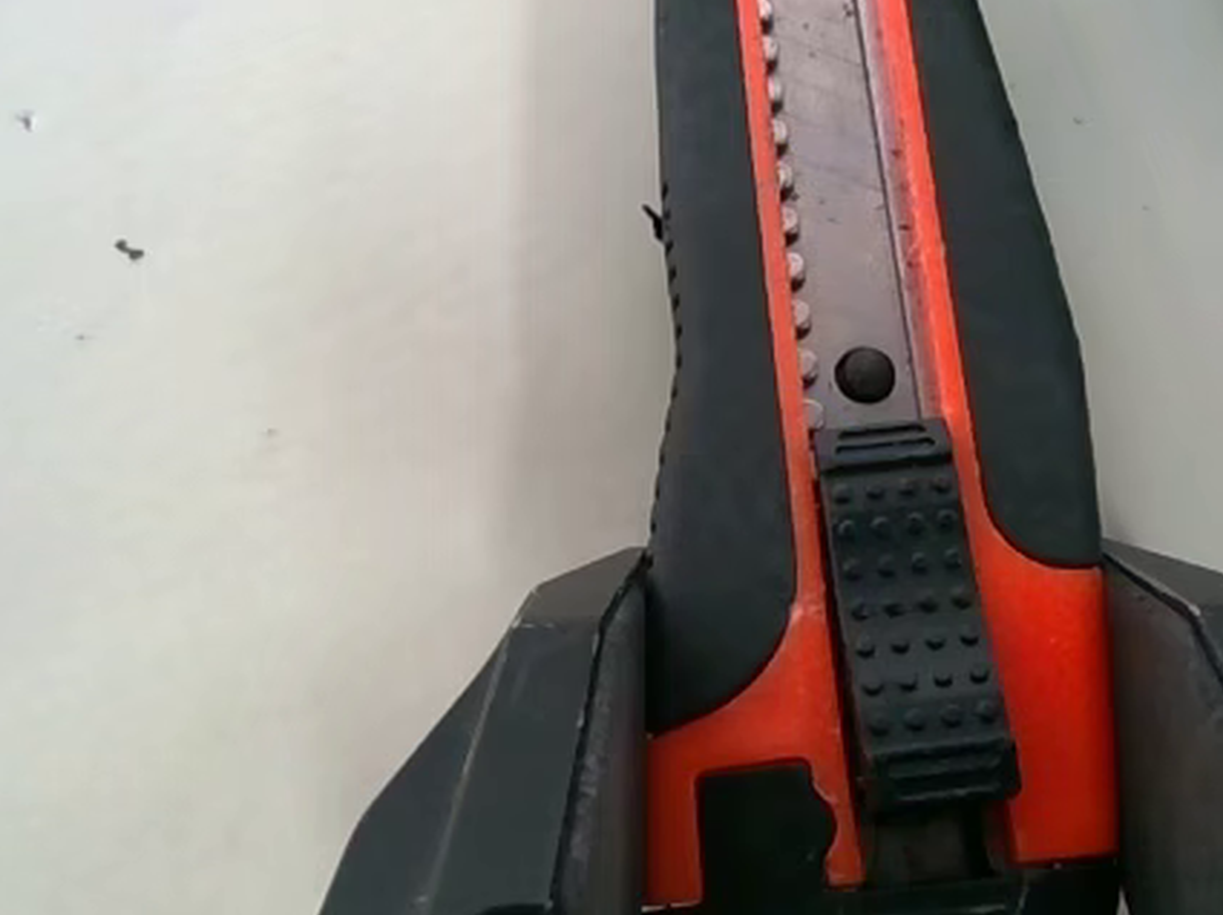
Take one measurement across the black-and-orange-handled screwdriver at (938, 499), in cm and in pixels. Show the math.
Real size ≈ 3.5 cm
Edge pixels: (657, 499), (1094, 499)
Size in the image = 1094 - 657 = 437 px
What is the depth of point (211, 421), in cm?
10.9
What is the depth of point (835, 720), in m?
0.09
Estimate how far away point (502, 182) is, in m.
0.11
